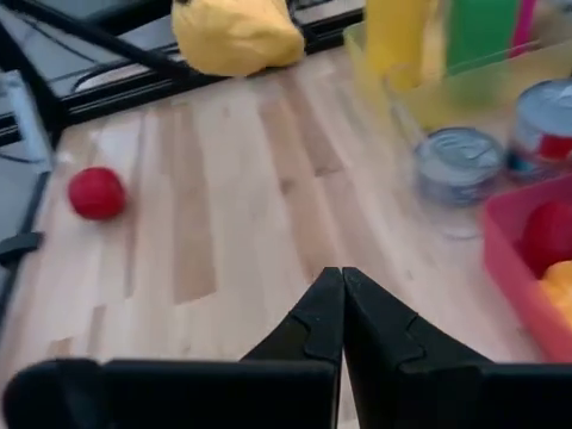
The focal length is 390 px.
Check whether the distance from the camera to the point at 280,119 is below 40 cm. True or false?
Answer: false
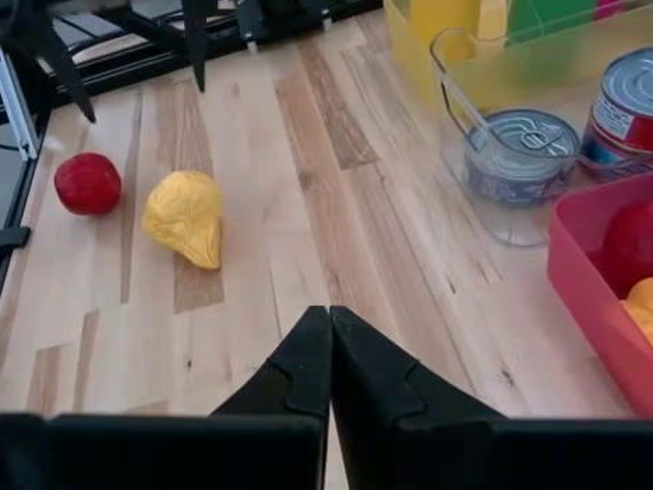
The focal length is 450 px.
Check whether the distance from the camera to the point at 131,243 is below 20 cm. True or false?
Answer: false
